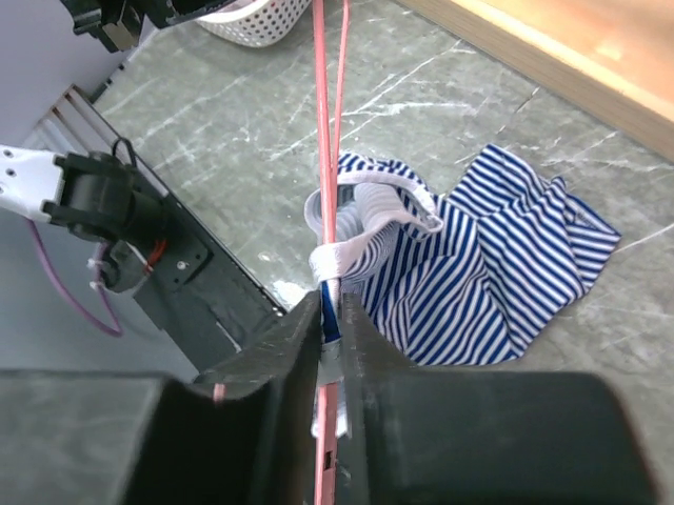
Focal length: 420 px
Is the point at (237, 477) nearer to the point the photo was taken from than the point at (400, 257)? Return a boolean.

True

what depth is the point at (638, 377) at

Approximately 0.369 metres

What's the distance to the point at (270, 197) from the camera position?

Approximately 0.509 metres

What depth does the camera see the point at (229, 181) at?

Approximately 0.531 metres

Which is nearer to the camera, would you say: the point at (182, 169) or the point at (651, 56)?

The point at (651, 56)

The point at (400, 257) and the point at (237, 477): distance?

Approximately 0.341 metres

